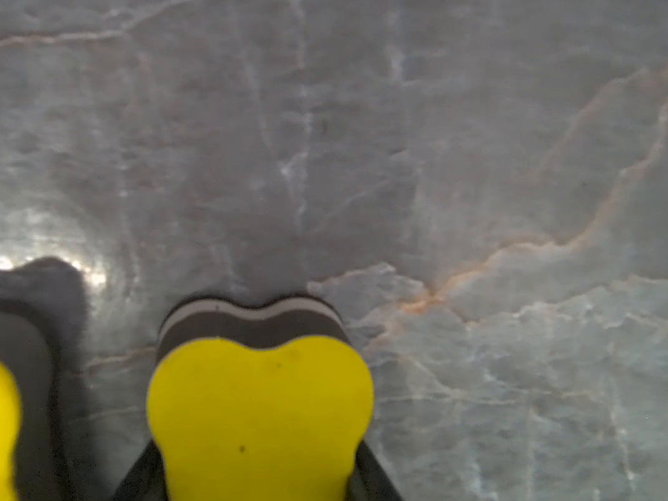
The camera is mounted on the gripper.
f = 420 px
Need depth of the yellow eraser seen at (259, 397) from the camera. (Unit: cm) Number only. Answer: 7.4
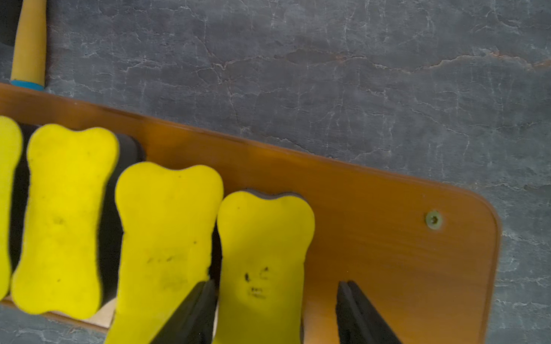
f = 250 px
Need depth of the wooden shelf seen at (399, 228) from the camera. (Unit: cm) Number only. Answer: 11.8
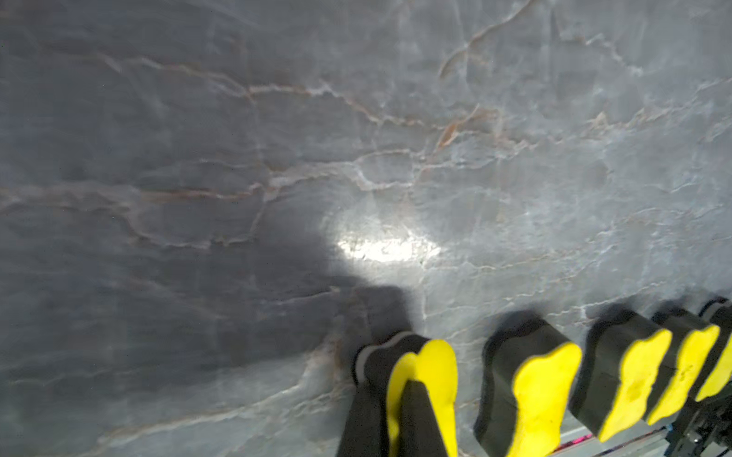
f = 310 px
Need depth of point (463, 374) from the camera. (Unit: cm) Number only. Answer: 14.3
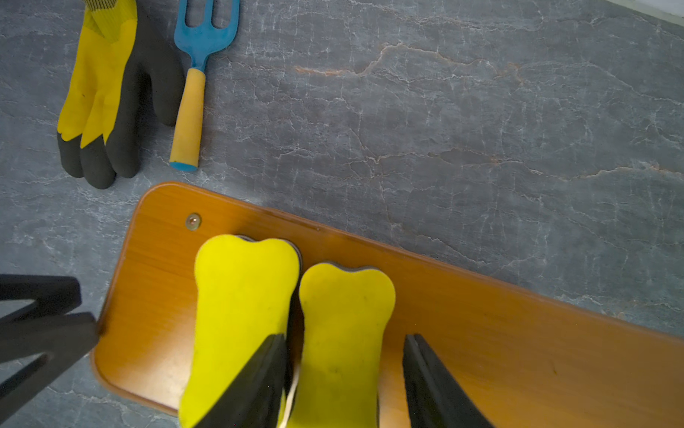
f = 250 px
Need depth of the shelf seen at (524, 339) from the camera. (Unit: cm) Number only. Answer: 11.2
